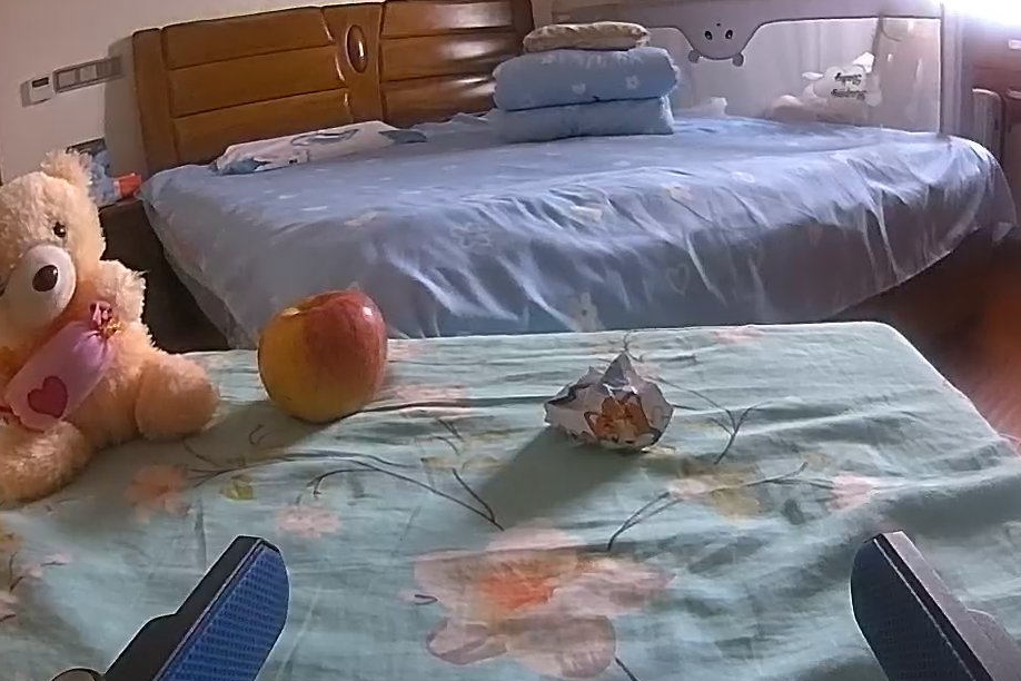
Q1. To make the crumpled printed wrapper's bounding box enclose the teddy bear as well, do you extend it on the right or left side?
A1. Left.

Q2. Which vertical edge of the frame is not the closest one to the teddy bear, right or left?
A2. Right.

Q3. Which sideways nudge to the apple is the risky one with the crumpled printed wrapper nearby, right or left from the camera's view?
A3. Right.

Q4. Assuming x increases rightward, does the apple have a larger x-coordinate than the image's centre pixel?
A4. No.

